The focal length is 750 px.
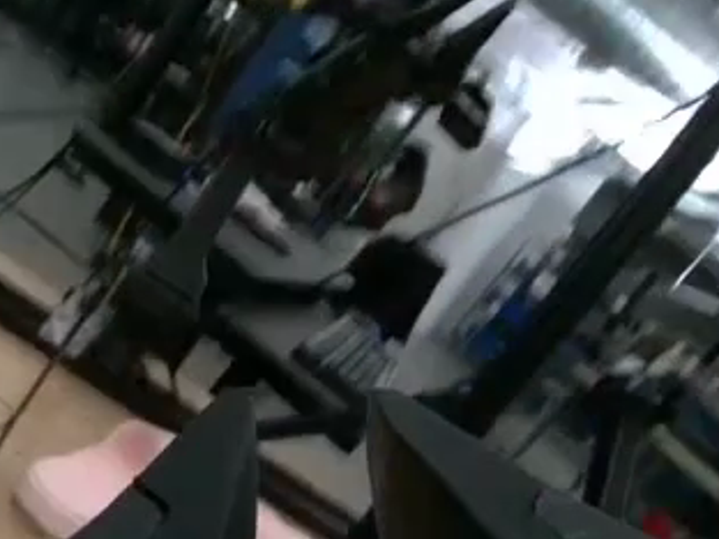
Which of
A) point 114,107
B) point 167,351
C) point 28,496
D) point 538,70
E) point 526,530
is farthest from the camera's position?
point 538,70

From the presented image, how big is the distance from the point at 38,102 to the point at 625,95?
3.38 metres

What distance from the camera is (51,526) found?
524 millimetres

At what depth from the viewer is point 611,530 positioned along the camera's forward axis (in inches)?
2.68

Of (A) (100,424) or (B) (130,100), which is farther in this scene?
(B) (130,100)

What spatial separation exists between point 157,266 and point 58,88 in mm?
4184

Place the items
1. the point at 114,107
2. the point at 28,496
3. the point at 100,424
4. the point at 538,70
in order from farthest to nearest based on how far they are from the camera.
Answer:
the point at 538,70 → the point at 114,107 → the point at 100,424 → the point at 28,496

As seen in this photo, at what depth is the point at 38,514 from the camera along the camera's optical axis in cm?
52.3

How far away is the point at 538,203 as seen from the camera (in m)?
4.07

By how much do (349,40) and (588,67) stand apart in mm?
3979

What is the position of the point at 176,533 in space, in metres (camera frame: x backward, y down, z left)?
(-0.062, 0.023, 0.016)

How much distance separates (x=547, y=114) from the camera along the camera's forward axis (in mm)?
4311

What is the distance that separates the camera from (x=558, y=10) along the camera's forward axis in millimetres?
4153

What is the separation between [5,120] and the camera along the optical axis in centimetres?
408.2

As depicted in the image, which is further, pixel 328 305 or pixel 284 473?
pixel 328 305

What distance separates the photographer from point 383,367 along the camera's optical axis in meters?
1.40

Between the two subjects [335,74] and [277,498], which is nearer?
[335,74]

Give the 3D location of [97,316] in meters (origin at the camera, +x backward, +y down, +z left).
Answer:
(-0.799, 0.053, 0.292)

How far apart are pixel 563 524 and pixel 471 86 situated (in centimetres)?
55.2

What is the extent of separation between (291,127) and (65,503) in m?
0.35

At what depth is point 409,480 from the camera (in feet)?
0.28

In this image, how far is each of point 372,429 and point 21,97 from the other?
4.83m

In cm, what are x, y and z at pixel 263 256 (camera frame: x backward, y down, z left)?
(-130.3, -2.2, 17.1)
